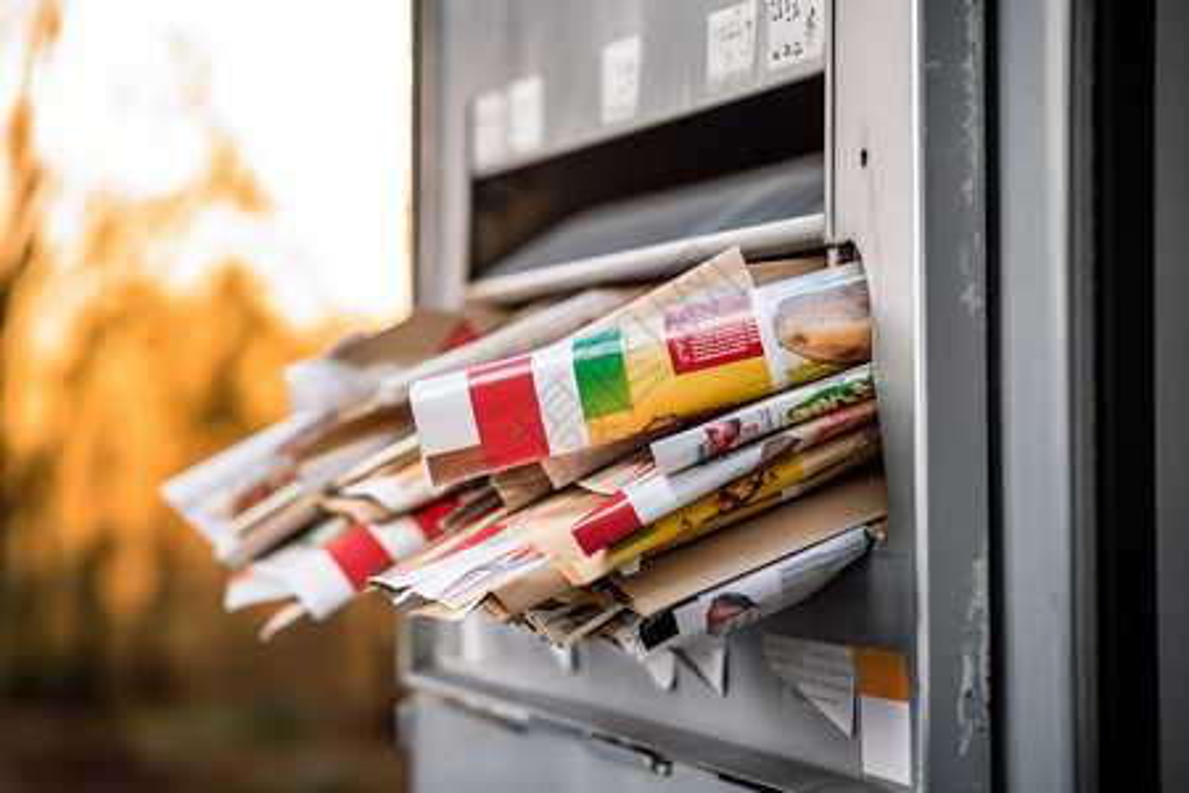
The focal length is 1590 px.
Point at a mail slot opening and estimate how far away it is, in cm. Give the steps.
Position in the image: (656, 183)
Endpoints: (471, 236), (823, 138)
Apparent size = √((823 − 471)² + (236 − 138)²) = 365 px
Physical size ≈ 21.8 cm
Distance from the camera = focal length × physical size ÷ apparent size = 1590 × 21.8 ÷ 365 = 95.0 cm
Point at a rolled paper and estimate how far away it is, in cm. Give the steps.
Position in the image: (643, 376)
Endpoints: (421, 440), (865, 307)
Apparent size = √((865 − 421)² + (440 − 307)²) = 463 px
Physical size ≈ 21.1 cm
Distance from the camera = focal length × physical size ÷ apparent size = 1590 × 21.1 ÷ 463 = 72.5 cm
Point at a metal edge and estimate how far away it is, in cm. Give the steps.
Position in the image: (646, 260)
Endpoints: (466, 297), (823, 226)
Apparent size = √((823 − 466)² + (297 − 226)²) = 364 px
Physical size ≈ 20.2 cm
Distance from the camera = focal length × physical size ÷ apparent size = 1590 × 20.2 ÷ 364 = 88.2 cm
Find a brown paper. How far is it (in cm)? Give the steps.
Position in the image: (754, 543)
Endpoints: (627, 596), (886, 487)
Apparent size = √((886 − 627)² + (596 − 487)²) = 281 px
Physical size ≈ 13.1 cm
Distance from the camera = focal length × physical size ÷ apparent size = 1590 × 13.1 ÷ 281 = 74.1 cm
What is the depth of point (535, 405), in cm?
72.3
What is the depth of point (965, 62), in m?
0.76
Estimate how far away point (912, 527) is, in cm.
74.1
